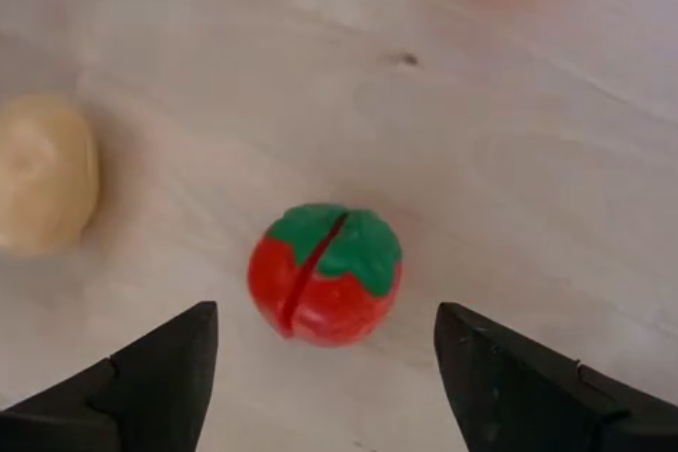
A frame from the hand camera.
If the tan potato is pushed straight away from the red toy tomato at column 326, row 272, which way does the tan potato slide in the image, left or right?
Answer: left
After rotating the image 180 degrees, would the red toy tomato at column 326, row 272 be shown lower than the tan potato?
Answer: no
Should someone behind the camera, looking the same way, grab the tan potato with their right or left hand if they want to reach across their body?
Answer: right
